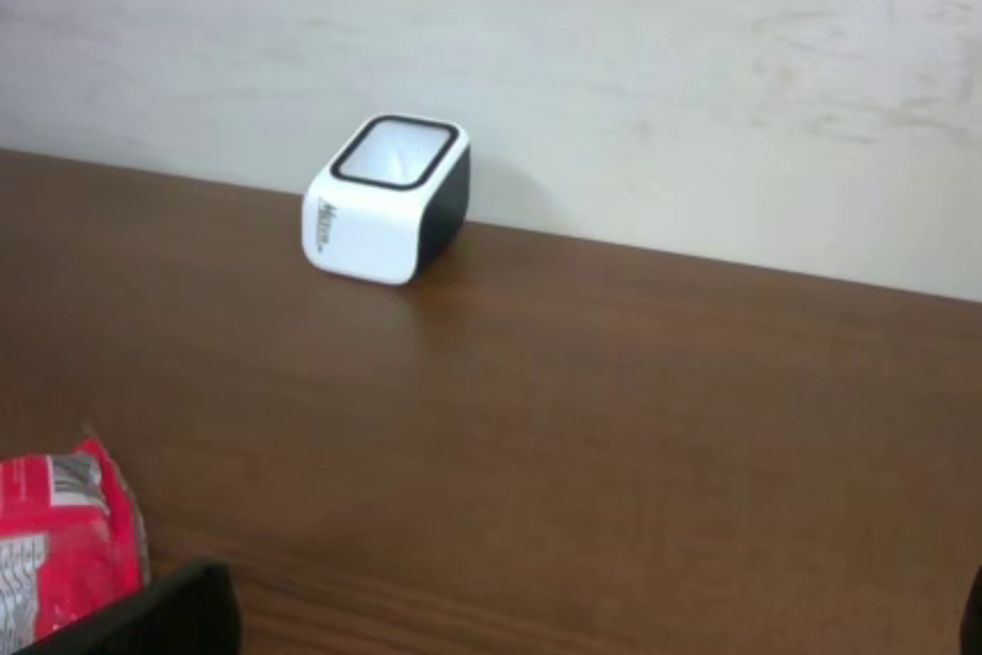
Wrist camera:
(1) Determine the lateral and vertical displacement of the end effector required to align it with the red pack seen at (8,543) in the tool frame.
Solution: Left 0.199 m and down 0.099 m
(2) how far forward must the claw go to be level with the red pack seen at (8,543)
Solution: 0.122 m
